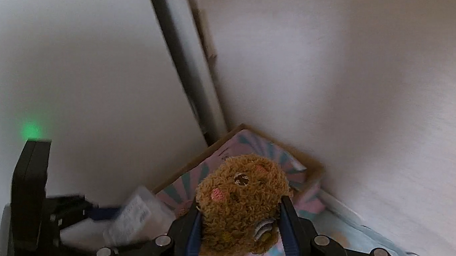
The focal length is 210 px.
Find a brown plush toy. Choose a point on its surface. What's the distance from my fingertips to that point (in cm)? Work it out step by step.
Where the fingertips would meet: pixel (240, 202), depth ~ 12.9 cm
Brown plush toy: pixel (239, 198), depth ~ 10.4 cm
Forward = object depth - fingertip depth = 10.4 - 12.9 = -2.5 cm
Right of the fingertips ~ 0.0 cm
Down from the fingertips ~ -0.9 cm
Straight-line distance = sqrt(forward**2 + right**2 + down**2) = sqrt((-2.5)**2 + 0.0**2 + (-0.9)**2) = 2.7 cm
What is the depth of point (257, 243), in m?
0.109
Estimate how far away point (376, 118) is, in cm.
18.3
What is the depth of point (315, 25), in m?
0.173
